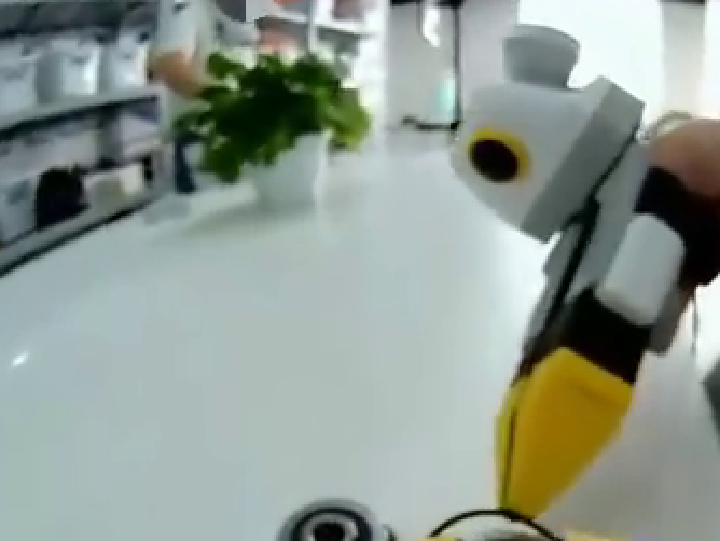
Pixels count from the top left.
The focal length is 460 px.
Let me know the depth of point (139,147). Reply in plain English.

Looks like 2621 mm.

Could you work out the distance between point (557,167) and point (139,147)? Reply in plain English.

Estimated: 2985 mm.

Is point (557,167) nearer the camera than point (279,26), or is it the reverse? Reply in plain English.

Point (557,167) is closest.

depth from camera for point (410,171)
Reply in plain English.

That's 1195 mm.

